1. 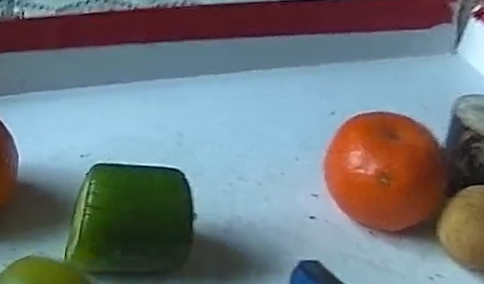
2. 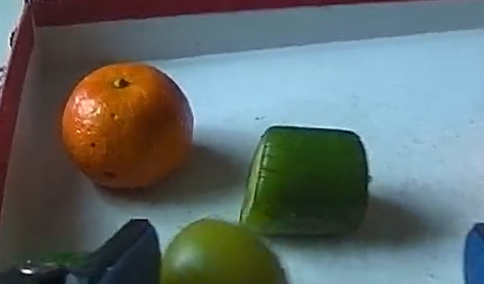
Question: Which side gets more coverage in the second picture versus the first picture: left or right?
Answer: left

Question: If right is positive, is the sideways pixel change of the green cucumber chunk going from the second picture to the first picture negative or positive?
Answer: negative

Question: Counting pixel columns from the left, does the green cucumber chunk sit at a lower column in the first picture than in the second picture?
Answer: yes

